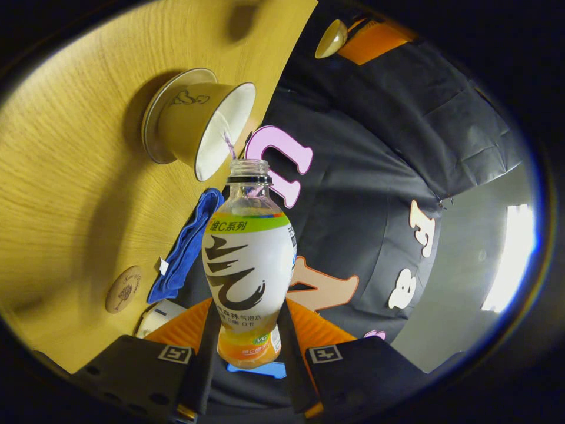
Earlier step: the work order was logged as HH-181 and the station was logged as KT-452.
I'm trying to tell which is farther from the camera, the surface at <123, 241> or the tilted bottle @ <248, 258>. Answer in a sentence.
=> Of the surface at <123, 241> and the tilted bottle @ <248, 258>, the more remote from the camera is the surface at <123, 241>.
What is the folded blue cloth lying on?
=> The blue cloth is lying on the wooden surface.
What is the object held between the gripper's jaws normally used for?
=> Holding a drink
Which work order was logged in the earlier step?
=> The work order logged was HH-181.
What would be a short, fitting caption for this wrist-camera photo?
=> Gripper pouring from a bottle
